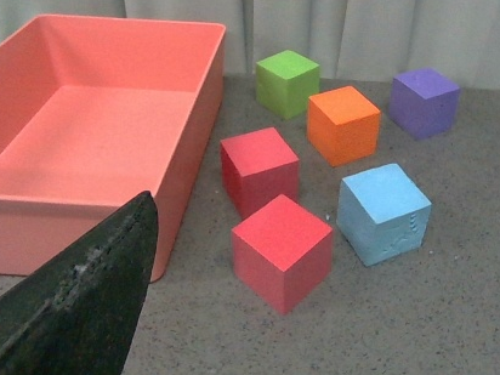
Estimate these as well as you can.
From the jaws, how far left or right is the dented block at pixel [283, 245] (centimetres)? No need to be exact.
left 3 centimetres
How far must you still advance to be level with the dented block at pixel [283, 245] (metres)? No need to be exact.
0.20 metres
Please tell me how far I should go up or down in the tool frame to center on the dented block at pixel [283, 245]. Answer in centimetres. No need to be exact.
down 20 centimetres
